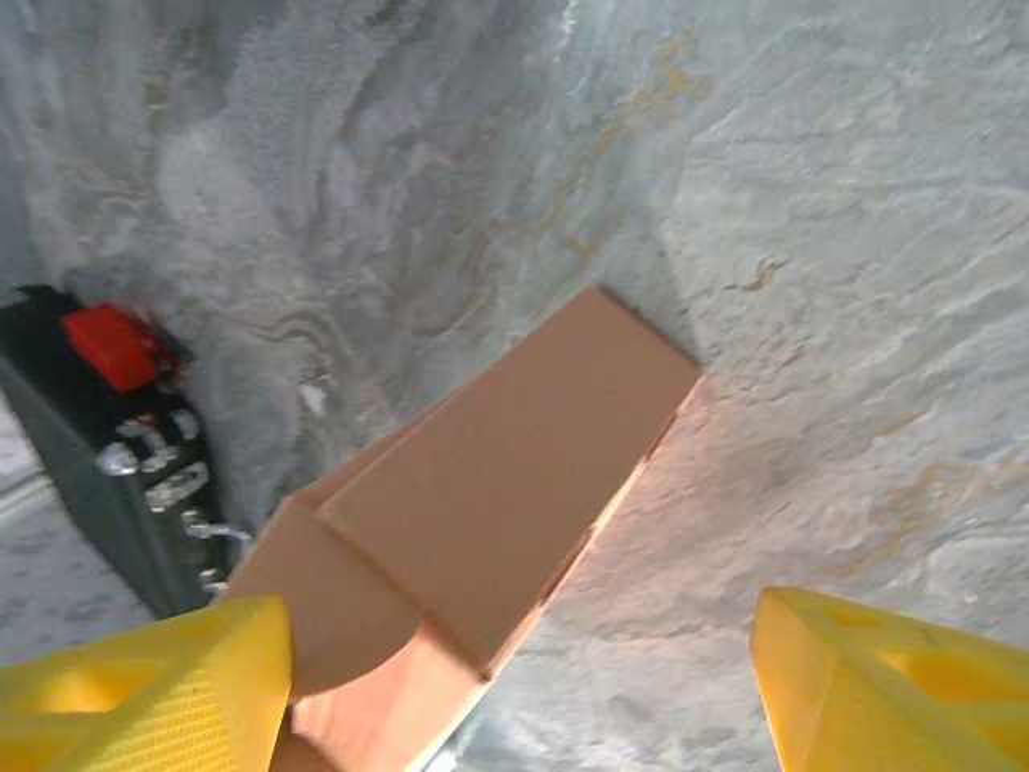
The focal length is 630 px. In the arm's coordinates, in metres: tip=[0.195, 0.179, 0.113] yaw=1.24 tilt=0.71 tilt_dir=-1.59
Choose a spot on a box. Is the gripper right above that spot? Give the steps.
Box: pixel (499, 467)
Where the gripper would land: (774, 338)
Gap right in the picture ≈ -0.028 m
Gap up in the picture ≈ -0.005 m
Picture right, in the arm's axes = (cos(yaw), sin(yaw)) = (cos(1.24), sin(1.24)) = (0.325, 0.946)
Picture up, in the arm's axes = (-sin(yaw), cos(yaw)) = (-0.946, 0.325)
Move = gap right × picture right + gap up × picture up = -0.028 × (0.325, 0.946) + (-0.005) × (-0.946, 0.325) = (-0.004, -0.028) m
Target = tip + move = (0.195, 0.179) + (-0.004, -0.028) = (0.191, 0.151) m
Distance to move = √((-0.004)² + (-0.028)²) = 0.028 m
Lined up (within 0.02 m)? 0.028 ≥ 0.02, so no
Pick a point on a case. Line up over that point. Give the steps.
Case: pixel (97, 467)
Where the gripper would land: (774, 338)
Gap right in the picture ≈ -0.377 m
Gap up in the picture ≈ -0.201 m
Picture right, in the arm's axes = (cos(yaw), sin(yaw)) = (cos(1.24), sin(1.24)) = (0.325, 0.946)
Picture up, in the arm's axes = (-sin(yaw), cos(yaw)) = (-0.946, 0.325)
Move = gap right × picture right + gap up × picture up = -0.377 × (0.325, 0.946) + (-0.201) × (-0.946, 0.325) = (0.068, -0.422) m
Target = tip + move = (0.195, 0.179) + (0.068, -0.422) = (0.263, -0.243) m
Distance to move = √(0.068² + (-0.422)²) = 0.427 m
Lined up to begin with (within 0.02 m)? 0.427 ≥ 0.02, so no
